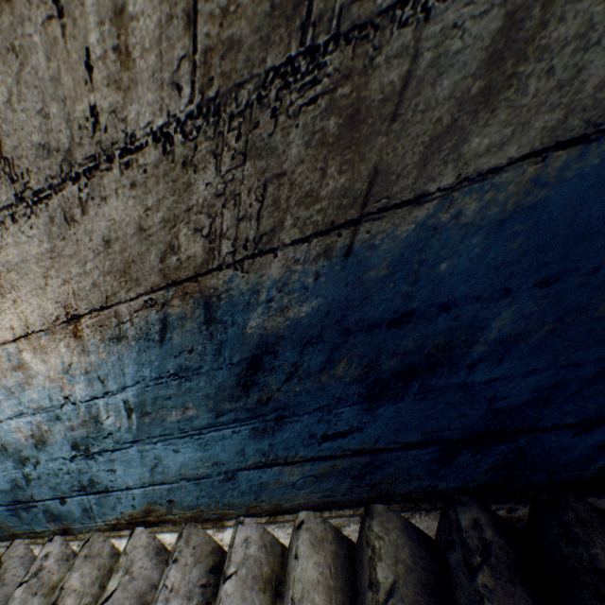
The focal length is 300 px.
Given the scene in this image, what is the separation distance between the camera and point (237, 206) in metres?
0.61

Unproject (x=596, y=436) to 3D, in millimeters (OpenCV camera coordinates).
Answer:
(874, 398, 900)

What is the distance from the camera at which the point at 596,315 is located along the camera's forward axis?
68 cm

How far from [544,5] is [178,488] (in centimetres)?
172

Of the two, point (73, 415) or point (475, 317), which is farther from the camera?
point (73, 415)

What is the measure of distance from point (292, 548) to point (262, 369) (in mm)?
897

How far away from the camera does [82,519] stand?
5.12 ft

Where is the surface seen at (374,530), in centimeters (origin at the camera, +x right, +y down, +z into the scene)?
(28, 87, 115)

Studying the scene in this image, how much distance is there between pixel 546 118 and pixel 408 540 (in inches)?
53.3

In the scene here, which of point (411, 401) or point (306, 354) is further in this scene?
point (411, 401)

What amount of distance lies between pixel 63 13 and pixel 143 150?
201 millimetres

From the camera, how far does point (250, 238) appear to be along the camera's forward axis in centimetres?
65

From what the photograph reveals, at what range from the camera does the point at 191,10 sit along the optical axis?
0.46m

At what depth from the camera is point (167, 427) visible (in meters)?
1.06

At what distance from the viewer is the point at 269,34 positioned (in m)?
0.47

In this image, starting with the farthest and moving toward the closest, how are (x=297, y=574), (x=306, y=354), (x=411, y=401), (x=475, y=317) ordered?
1. (x=297, y=574)
2. (x=411, y=401)
3. (x=306, y=354)
4. (x=475, y=317)

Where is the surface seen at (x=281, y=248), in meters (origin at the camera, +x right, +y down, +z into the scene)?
(-0.05, -0.12, 0.66)

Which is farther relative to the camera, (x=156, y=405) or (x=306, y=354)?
(x=156, y=405)

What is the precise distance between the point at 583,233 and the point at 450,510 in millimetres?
1048

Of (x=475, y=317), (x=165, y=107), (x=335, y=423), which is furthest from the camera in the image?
(x=335, y=423)

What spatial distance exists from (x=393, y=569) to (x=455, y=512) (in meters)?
0.29

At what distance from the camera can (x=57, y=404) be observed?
103 cm

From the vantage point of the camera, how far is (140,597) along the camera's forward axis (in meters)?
1.34
